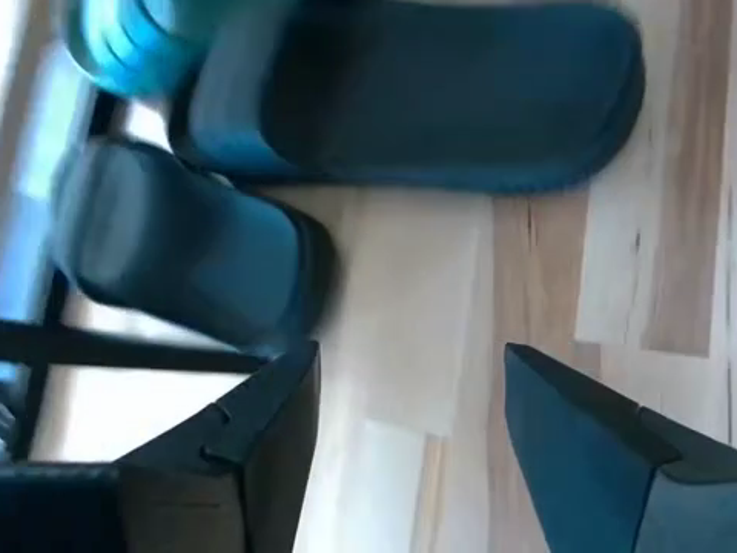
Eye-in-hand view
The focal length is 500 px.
Depth reading at pixel (501, 498)? Tell me briefly. About 199 mm from the camera.
depth from camera for pixel (77, 274)
Tell me briefly. Roughly 309 mm.
How far back from the lens is pixel (639, 493)? Tell me briefly. Looks like 60 mm.
Which of these is closer to the viewer: pixel (304, 363) or pixel (353, 377)? Answer in a sentence. I'd say pixel (304, 363).
Between pixel (501, 498) and pixel (353, 377), how far is it? Tell me briefly. approx 86 mm
